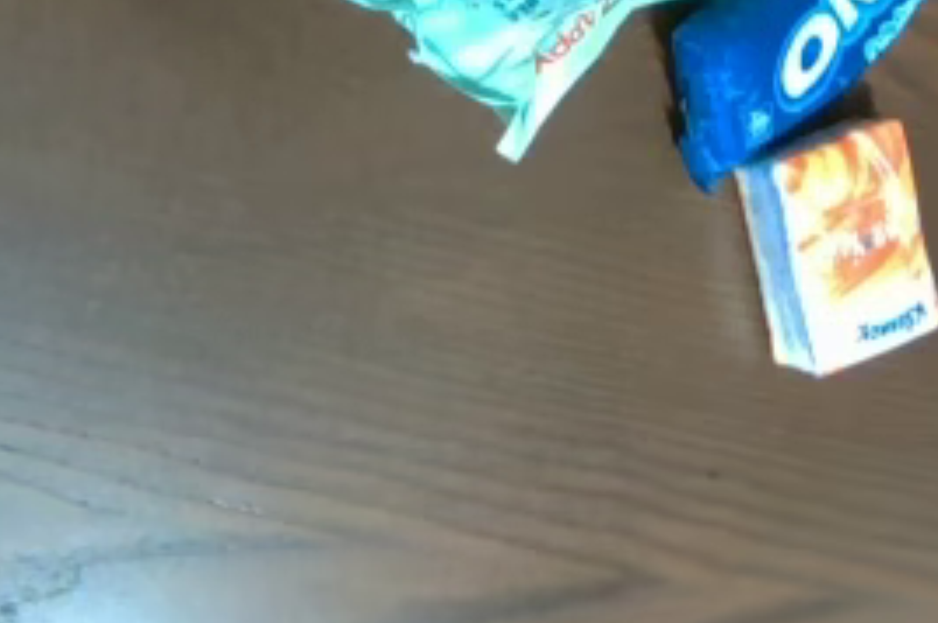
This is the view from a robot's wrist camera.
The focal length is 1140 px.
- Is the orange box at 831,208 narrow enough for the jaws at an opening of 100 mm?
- yes
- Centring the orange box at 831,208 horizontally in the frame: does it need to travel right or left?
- left
